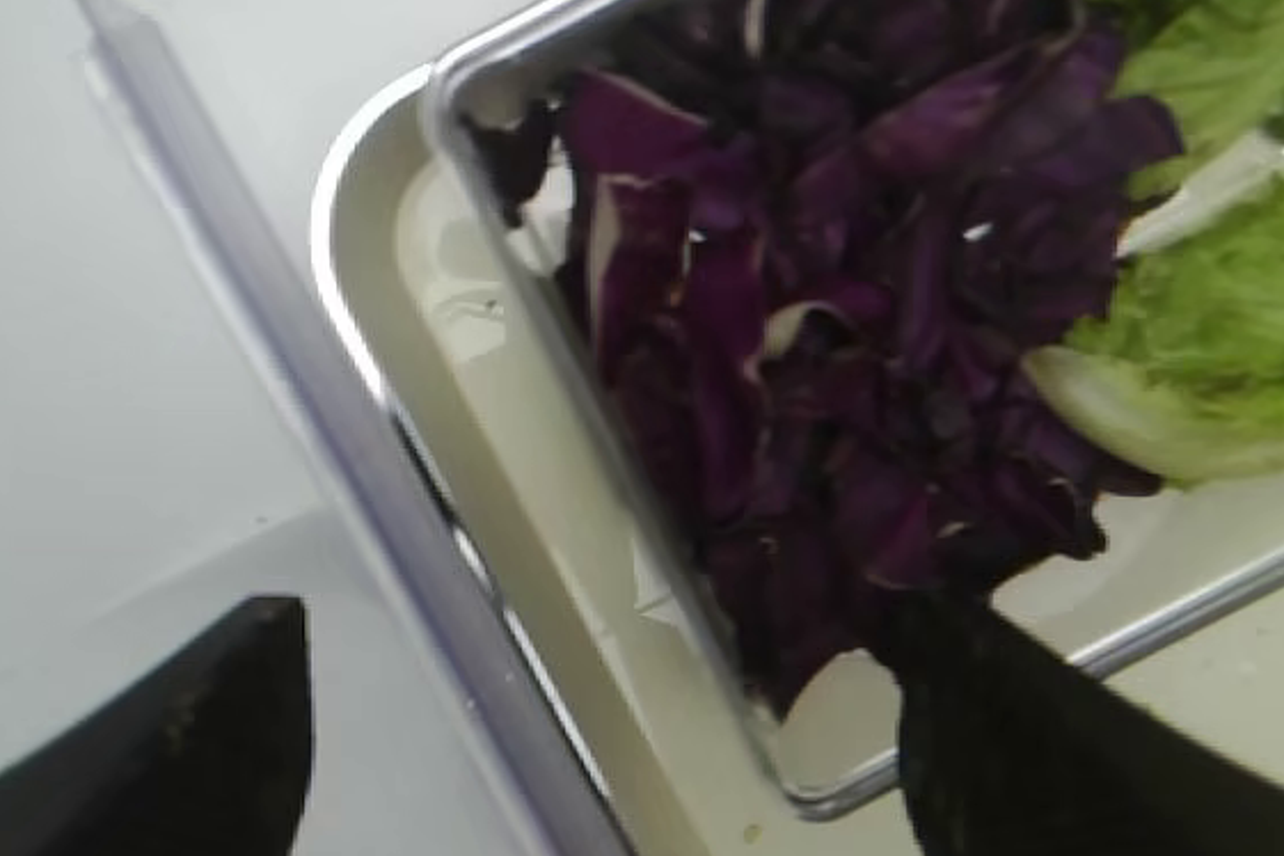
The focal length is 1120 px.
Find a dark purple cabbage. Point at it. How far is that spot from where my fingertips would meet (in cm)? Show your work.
Where the fingertips would meet: at (609, 669), depth ≈ 12.1 cm
Dark purple cabbage: at (854, 165), depth ≈ 19.6 cm
Ahead = object depth - fingertip depth = 19.6 - 12.1 = 7.5 cm
Right of the fingertips ≈ 4.3 cm
Down from the fingertips ≈ -7.1 cm
Straight-line distance = sqrt(ahead^2 + right^2 + down^2) = sqrt(7.5^2 + 4.3^2 + (-7.1)^2) = 11.2 cm
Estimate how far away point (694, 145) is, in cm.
19.8
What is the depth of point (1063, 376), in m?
0.20
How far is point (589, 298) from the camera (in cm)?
19.2
